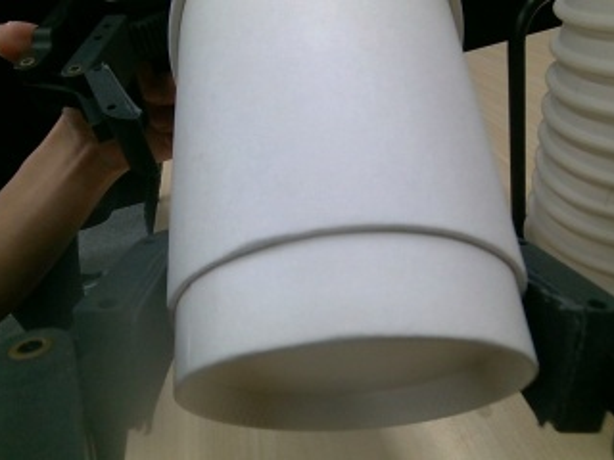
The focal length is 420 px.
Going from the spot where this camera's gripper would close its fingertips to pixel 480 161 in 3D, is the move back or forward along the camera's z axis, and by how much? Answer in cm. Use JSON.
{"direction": "back", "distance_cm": 4.5}

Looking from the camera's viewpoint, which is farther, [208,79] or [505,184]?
[505,184]

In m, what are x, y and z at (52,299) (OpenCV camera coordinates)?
(-0.249, 0.069, 0.398)

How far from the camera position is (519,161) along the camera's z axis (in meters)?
0.20

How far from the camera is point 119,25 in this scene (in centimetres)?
16.0

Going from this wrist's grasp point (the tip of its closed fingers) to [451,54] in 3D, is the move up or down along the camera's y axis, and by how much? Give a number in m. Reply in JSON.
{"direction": "up", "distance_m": 0.038}

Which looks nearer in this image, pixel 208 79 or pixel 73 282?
pixel 208 79

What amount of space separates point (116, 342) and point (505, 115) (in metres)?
0.37

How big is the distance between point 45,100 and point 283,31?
0.414 ft

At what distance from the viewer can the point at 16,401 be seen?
48 mm

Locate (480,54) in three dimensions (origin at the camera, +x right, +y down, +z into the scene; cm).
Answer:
(19.8, -20.1, 48.2)

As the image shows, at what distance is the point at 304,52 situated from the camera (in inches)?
2.48

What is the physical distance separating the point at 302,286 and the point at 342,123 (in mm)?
24

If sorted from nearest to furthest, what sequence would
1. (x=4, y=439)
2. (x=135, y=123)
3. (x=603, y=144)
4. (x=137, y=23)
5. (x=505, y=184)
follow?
(x=4, y=439) < (x=135, y=123) < (x=603, y=144) < (x=137, y=23) < (x=505, y=184)

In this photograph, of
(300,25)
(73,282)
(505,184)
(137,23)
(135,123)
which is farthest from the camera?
(73,282)

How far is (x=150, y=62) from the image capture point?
0.19 m

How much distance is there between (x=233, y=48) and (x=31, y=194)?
25.4 cm

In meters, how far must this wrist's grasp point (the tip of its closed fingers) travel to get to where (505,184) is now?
0.22

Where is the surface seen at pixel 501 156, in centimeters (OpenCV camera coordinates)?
(14.3, -5.4, 31.1)

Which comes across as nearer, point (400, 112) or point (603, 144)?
point (400, 112)

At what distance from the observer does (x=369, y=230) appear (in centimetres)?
5.4

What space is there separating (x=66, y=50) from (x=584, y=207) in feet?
0.67

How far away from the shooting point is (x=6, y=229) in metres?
0.27

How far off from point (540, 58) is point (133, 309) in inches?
19.51

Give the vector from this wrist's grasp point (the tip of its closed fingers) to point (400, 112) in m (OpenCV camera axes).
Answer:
(0.009, -0.023, -0.052)

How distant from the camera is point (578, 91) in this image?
0.14 metres

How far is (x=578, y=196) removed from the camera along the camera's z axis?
156 millimetres
